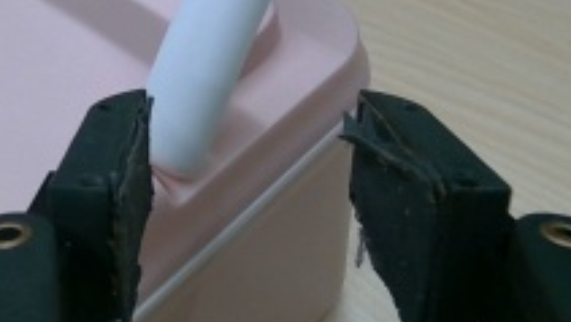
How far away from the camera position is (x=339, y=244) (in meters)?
0.235

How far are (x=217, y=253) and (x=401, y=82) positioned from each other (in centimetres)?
23.0

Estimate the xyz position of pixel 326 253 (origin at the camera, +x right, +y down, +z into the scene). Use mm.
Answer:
(14, 34, 228)

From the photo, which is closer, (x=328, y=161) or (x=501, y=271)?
(x=501, y=271)

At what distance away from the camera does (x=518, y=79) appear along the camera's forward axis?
0.357 metres

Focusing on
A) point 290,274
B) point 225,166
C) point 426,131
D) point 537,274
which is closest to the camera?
point 537,274

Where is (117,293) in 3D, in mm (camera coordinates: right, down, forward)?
(-21, 17, 75)

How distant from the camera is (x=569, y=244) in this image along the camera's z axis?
7.1 cm

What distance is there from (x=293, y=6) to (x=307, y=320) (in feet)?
0.434

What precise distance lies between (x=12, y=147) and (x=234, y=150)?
0.057 m

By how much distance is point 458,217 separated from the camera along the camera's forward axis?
7.4 cm

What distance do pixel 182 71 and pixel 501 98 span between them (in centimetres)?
26.6

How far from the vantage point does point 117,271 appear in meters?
0.074

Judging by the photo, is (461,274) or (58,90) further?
(58,90)

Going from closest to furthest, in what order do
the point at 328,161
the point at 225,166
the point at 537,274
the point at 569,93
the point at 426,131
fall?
1. the point at 537,274
2. the point at 426,131
3. the point at 225,166
4. the point at 328,161
5. the point at 569,93

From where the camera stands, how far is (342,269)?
0.837 ft

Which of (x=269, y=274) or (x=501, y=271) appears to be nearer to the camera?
(x=501, y=271)

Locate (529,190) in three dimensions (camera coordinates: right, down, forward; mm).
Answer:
(116, 13, 308)

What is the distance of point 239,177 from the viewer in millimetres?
153

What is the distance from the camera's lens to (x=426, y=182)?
75mm

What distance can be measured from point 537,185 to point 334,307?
0.394ft

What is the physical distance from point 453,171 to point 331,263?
0.168 meters

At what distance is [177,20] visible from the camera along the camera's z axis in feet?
0.406
